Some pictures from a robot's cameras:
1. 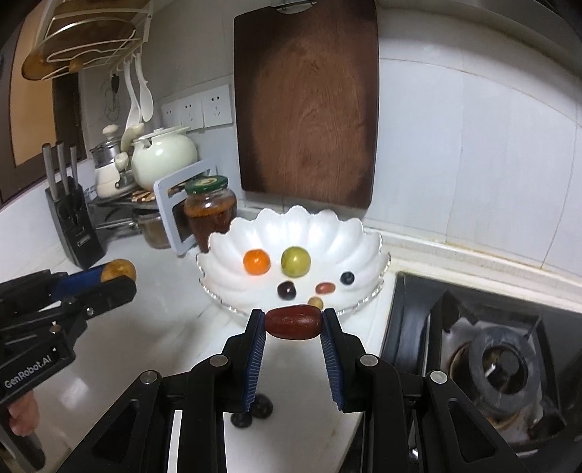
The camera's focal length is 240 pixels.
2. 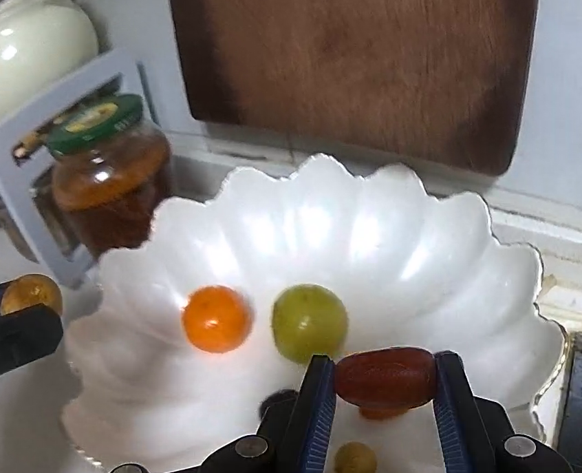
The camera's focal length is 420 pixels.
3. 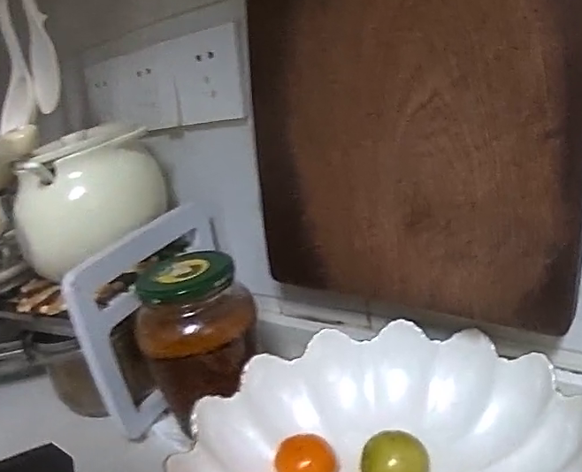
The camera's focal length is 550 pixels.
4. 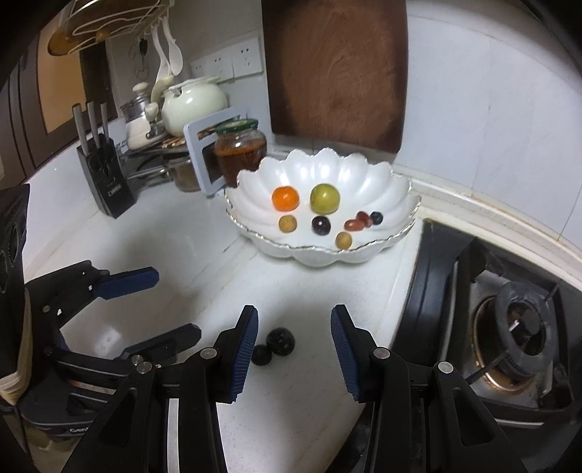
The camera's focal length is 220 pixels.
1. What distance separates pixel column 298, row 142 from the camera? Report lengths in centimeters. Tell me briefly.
Close to 45.9 cm.
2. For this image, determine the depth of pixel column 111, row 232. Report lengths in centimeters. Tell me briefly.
Maybe 41.1 cm.
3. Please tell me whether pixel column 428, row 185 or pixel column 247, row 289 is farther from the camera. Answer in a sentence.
Pixel column 428, row 185 is further away.
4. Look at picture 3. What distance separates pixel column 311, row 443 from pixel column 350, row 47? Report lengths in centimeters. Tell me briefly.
~28.3 cm
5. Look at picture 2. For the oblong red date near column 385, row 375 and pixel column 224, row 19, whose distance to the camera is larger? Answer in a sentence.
The more distant is pixel column 224, row 19.
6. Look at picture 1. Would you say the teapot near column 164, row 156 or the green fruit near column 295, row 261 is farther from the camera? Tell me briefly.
The teapot.
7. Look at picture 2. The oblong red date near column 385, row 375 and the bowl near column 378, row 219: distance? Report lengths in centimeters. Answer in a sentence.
I'd say 21.3 cm.
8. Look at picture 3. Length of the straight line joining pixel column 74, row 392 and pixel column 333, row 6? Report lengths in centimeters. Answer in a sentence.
The distance is about 41.8 cm.
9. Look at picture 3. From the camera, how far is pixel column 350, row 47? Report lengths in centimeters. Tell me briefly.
Approximately 38.1 cm.
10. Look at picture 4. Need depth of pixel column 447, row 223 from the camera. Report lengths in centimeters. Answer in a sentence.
It's 33.2 cm away.
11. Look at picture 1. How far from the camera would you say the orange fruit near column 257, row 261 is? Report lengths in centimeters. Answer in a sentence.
It's roughly 37.9 cm from the lens.
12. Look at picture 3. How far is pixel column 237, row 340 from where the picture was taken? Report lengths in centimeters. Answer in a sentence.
It's roughly 41.8 cm from the lens.
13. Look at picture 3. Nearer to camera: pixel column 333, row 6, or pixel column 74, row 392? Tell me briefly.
Pixel column 333, row 6, it seems.
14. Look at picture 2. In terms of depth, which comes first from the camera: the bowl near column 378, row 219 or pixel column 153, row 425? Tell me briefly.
Looks like pixel column 153, row 425.
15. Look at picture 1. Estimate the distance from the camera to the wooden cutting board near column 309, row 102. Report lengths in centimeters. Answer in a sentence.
The camera is 35.1 cm from the wooden cutting board near column 309, row 102.
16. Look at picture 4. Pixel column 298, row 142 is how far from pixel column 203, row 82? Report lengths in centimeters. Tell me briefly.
Estimated: 25.9 cm.
